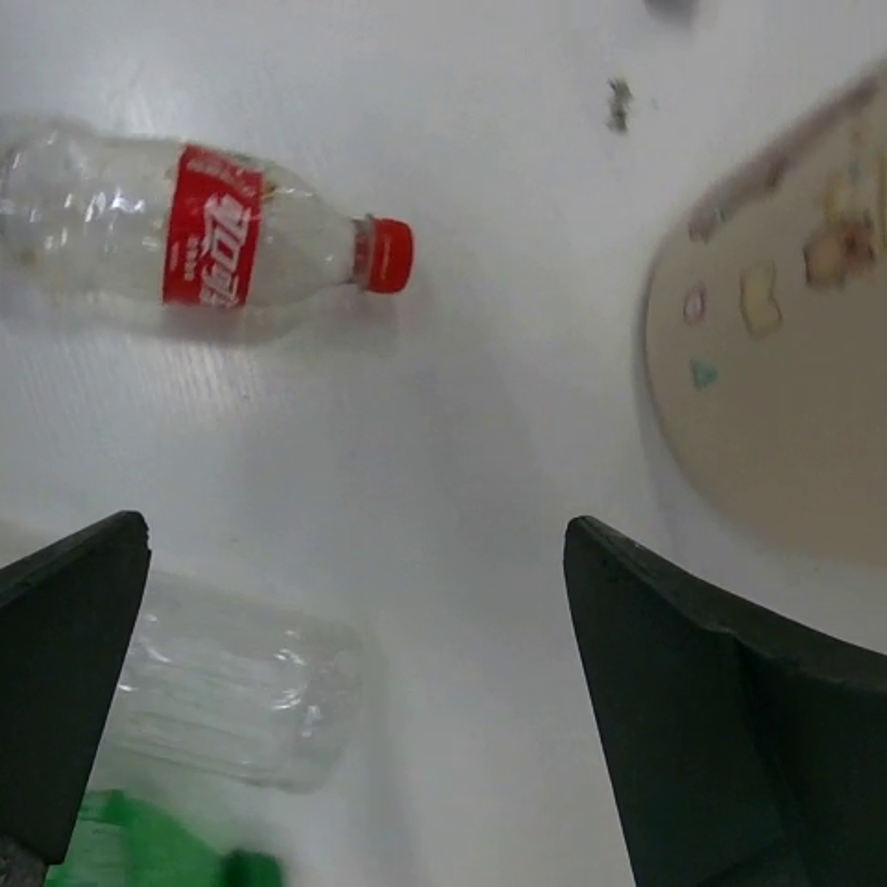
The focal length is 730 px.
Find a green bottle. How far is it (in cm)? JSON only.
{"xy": [133, 854], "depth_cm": 24.5}
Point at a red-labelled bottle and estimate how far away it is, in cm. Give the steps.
Location: (189, 231)
Edges: (183, 304), (199, 144)
Span in the image = sqrt((199 - 183)**2 + (304 - 144)**2) = 161 px
True span ~ 5.8 cm
Distance = focal length * true span / span in the image = 730 * 5.8 / 161 = 26.3 cm
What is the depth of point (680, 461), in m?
0.35
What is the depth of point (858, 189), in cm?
22.9
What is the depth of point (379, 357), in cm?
32.4
